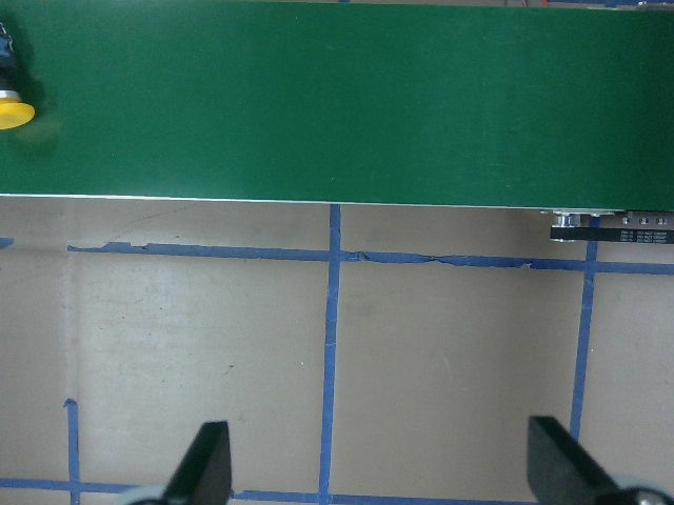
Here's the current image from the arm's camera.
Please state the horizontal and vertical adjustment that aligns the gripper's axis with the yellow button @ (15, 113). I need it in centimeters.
25.2 centimeters left, then 14.0 centimeters up
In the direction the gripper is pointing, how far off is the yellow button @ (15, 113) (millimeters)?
211 millimeters
